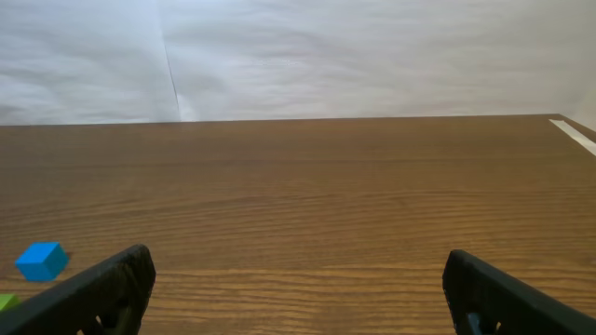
How far forward is the blue cube at (42, 261), measured from the fingertips along where the gripper points (cm)? Leave out the unit.
13.7
Lateral offset, tool tip to the blue cube at (42, 261) (cm)? Leave out the unit. Count left as positive.
24.7
